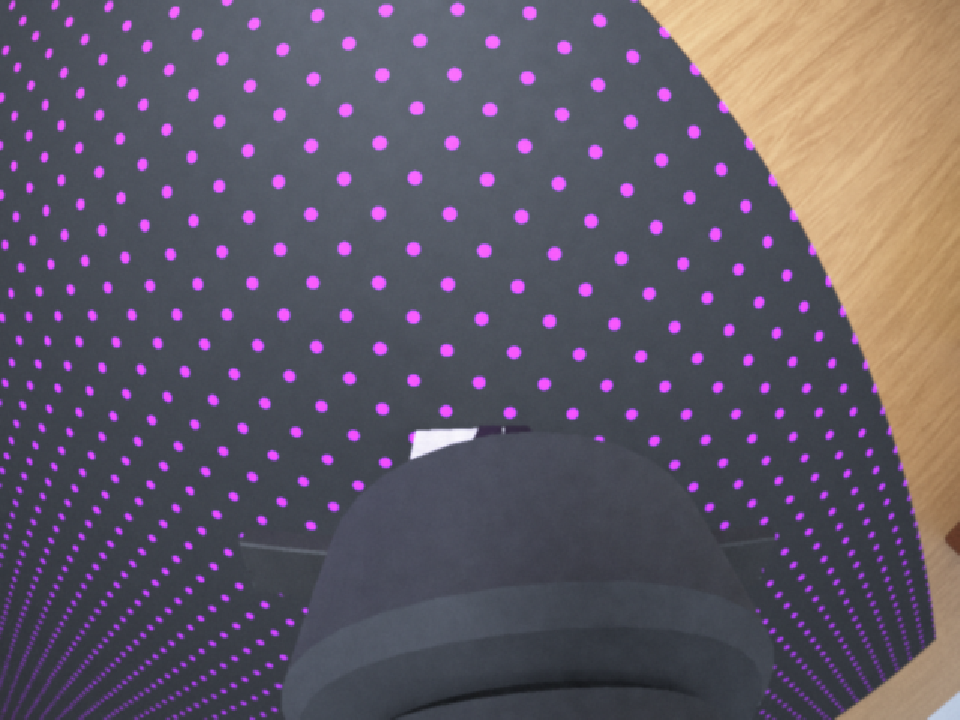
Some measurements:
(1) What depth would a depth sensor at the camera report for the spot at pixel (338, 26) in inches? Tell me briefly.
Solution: Close to 5.8 in.
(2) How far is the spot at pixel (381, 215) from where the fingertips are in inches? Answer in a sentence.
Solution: It measures 3.5 in.
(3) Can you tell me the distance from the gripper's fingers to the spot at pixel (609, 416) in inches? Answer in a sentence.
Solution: The fingertips are 2.5 in from the spot at pixel (609, 416).
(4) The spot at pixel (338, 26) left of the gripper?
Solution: Yes
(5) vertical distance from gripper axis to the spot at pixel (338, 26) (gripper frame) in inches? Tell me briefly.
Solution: Should be 5.5 in up.
